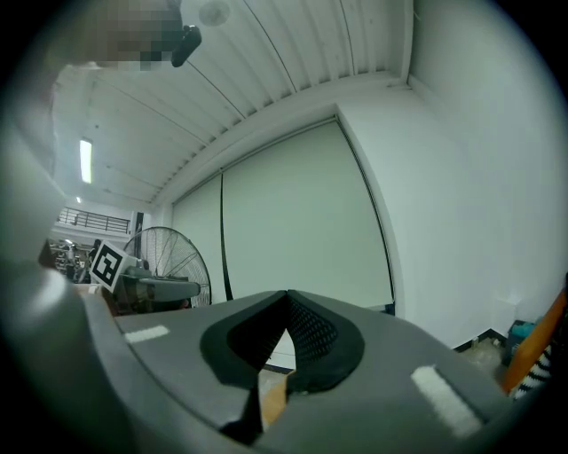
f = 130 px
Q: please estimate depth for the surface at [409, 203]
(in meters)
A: 0.74m
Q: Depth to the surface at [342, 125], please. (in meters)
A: 1.22m
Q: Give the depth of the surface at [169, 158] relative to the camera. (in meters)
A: 1.72m
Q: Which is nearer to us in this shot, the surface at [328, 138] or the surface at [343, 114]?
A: the surface at [343, 114]
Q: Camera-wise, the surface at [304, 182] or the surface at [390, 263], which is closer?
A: the surface at [390, 263]
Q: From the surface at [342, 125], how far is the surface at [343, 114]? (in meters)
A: 0.17m
